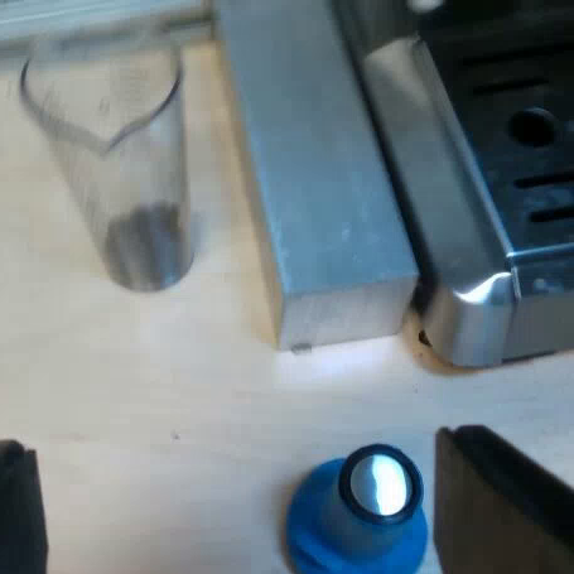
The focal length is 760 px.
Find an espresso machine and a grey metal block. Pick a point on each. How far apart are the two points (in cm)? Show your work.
Espresso machine: at (512, 189), depth ≈ 28.0 cm
Grey metal block: at (318, 189), depth ≈ 29.3 cm
Difference across the image ≈ 6.9 cm
Depth difference = 29.3 − 28.0 = 1.3 cm
Straight-line distance = √(difference across the image² + depth difference²) = √(6.9² + 1.3²) = 7.0 cm
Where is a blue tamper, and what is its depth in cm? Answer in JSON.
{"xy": [357, 525], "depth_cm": 22.1}
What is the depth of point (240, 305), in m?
0.33
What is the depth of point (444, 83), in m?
0.31
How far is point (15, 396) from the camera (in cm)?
31.0
